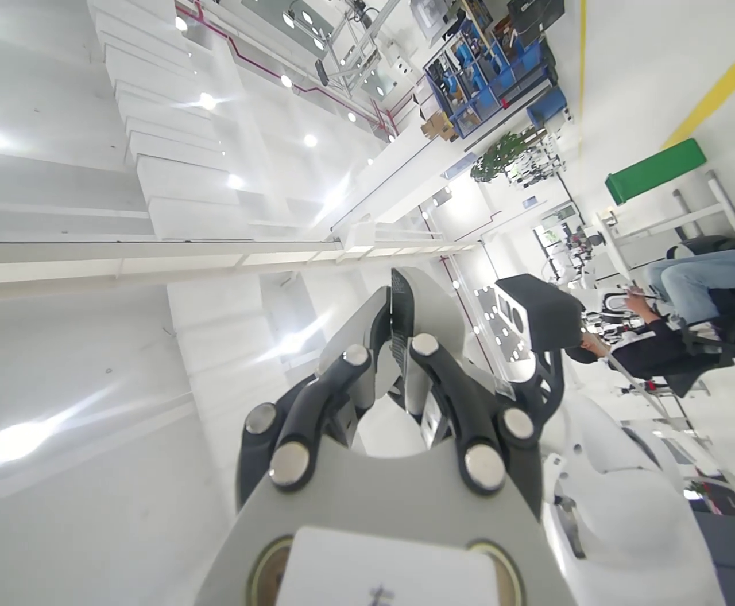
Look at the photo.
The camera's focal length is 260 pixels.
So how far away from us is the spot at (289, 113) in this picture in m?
5.93

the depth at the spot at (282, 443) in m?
0.06

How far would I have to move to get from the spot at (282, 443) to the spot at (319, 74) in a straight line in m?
4.45

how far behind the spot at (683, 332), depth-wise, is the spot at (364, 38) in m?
2.02

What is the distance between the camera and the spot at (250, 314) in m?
4.84

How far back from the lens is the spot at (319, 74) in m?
3.39

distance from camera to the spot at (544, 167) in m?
5.51

